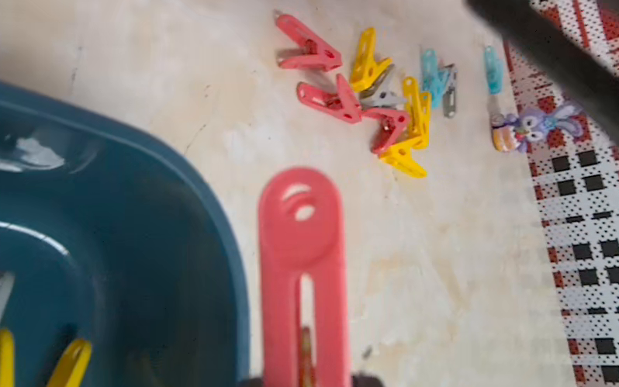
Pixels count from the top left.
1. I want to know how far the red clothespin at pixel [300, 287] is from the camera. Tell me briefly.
Around 0.098 metres.
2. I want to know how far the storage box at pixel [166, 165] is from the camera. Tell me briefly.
Around 0.150 metres.
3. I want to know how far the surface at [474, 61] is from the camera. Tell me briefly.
Around 0.589 metres.
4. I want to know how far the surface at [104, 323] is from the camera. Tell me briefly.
Around 0.192 metres.
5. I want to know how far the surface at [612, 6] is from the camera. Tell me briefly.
Around 0.070 metres.
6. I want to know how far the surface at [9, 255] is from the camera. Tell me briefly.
Around 0.172 metres.
